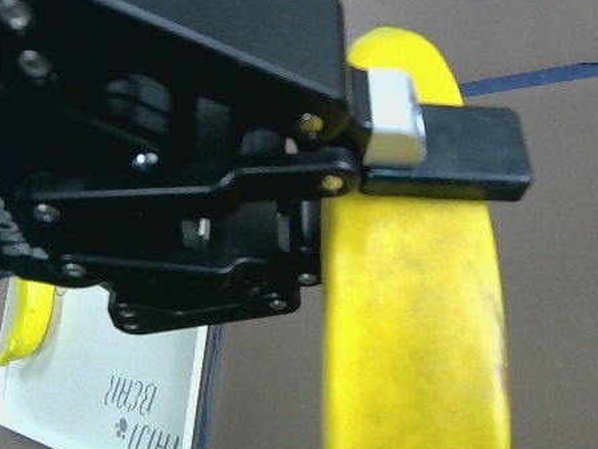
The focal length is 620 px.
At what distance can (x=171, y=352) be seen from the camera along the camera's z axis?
0.55 meters

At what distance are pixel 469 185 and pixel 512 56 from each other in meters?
0.30

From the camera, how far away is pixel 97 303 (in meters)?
0.65

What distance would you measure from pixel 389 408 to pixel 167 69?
6.8 centimetres

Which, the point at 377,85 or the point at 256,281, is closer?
the point at 377,85

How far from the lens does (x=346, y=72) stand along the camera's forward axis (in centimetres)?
10.1

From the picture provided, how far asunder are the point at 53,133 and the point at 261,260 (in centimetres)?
5.3

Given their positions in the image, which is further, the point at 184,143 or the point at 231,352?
the point at 231,352

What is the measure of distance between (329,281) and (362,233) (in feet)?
0.04

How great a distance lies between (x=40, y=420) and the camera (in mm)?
678

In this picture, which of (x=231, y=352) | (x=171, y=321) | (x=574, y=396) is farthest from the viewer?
(x=231, y=352)

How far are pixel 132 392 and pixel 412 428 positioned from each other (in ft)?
1.71

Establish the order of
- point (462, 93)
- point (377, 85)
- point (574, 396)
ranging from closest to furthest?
point (377, 85)
point (574, 396)
point (462, 93)

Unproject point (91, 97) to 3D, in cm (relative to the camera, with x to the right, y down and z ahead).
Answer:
(-3.3, -2.0, 9.9)

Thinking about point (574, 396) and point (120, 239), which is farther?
point (574, 396)

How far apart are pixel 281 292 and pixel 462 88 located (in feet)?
0.98

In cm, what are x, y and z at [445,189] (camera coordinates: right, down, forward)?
(2.8, -0.7, 11.9)

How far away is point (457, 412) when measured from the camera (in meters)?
0.11

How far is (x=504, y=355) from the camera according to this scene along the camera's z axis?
11.1 cm

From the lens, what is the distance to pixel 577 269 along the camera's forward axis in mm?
333

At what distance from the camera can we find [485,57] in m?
0.40

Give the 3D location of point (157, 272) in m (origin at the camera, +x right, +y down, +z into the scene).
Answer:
(-0.031, 0.011, 0.138)

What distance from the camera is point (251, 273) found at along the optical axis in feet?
0.47
